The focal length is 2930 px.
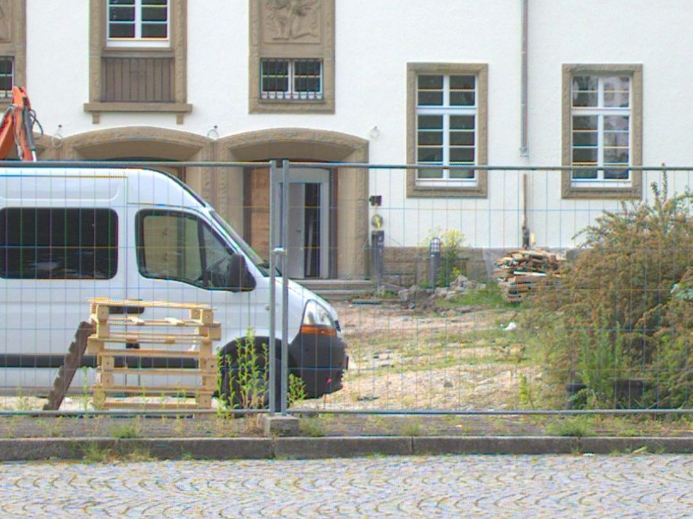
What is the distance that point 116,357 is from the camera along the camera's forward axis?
2687 centimetres

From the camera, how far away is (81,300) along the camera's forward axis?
26934 millimetres

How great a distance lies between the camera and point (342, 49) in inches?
2194

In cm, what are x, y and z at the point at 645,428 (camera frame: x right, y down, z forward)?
(220, 124, 2148)

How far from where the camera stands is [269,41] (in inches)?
2185

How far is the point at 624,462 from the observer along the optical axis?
1930 cm

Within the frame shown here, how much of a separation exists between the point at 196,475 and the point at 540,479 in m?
2.13

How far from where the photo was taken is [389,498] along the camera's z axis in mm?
16099

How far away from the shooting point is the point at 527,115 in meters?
55.8

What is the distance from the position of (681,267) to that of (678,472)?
6.61 meters

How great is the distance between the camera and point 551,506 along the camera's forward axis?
51.5ft

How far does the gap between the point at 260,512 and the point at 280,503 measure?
439 millimetres

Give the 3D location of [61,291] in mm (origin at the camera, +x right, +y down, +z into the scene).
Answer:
(-2612, 291, 26931)

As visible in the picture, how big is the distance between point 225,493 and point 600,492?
2.12 metres

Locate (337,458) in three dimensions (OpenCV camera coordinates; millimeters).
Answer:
(-55, 1347, 19879)

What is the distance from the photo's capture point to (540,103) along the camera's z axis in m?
55.8

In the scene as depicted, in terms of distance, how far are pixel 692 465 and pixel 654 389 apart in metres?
4.75

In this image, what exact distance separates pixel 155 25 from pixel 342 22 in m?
3.57
